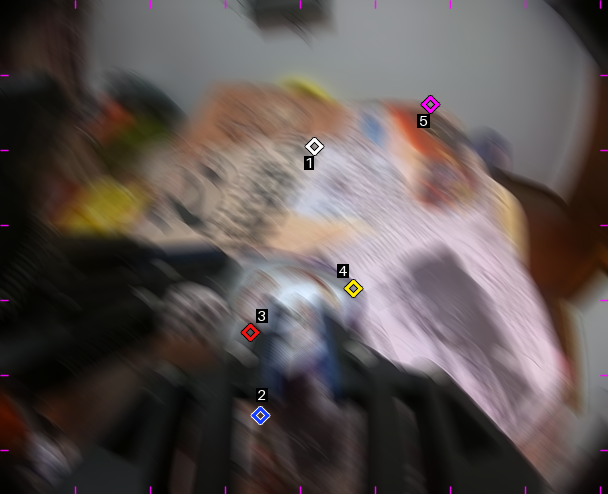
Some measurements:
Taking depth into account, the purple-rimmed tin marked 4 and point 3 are 0.079 meters apart.
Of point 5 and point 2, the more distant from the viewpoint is point 5.
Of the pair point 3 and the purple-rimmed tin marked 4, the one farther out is the purple-rimmed tin marked 4.
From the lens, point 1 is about 0.327 meters away.
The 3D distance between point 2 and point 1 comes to 0.336 meters.
